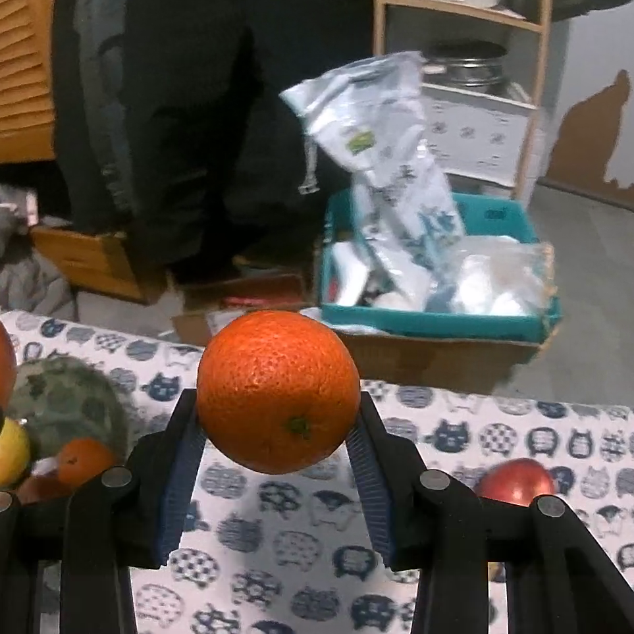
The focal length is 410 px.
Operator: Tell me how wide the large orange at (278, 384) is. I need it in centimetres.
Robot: 4.2 centimetres
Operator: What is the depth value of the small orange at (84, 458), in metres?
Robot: 0.325 metres
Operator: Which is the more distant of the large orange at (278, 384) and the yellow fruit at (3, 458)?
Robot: The yellow fruit
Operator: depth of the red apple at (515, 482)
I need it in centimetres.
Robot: 27.3 centimetres
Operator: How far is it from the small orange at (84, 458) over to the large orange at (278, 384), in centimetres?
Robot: 31.5 centimetres
